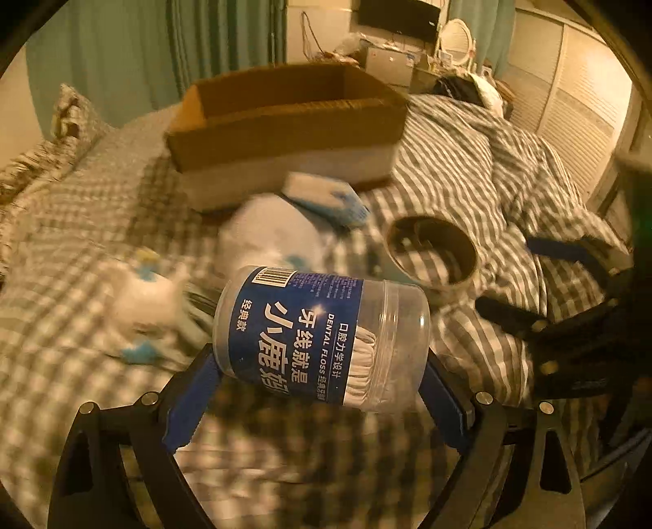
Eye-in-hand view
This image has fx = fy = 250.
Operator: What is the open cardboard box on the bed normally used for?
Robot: Storing or shipping things
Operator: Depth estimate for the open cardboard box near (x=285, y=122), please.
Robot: 6.6 inches
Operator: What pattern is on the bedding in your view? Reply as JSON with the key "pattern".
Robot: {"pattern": "checked"}
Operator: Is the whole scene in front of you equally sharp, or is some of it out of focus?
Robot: The container in the gripper is fairly sharp, while the things on the bed behind it look softer and blurrier.
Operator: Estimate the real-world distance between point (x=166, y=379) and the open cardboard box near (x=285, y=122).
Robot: 7.9 inches
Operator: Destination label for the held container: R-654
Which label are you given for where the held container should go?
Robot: The held container should go to R-654.
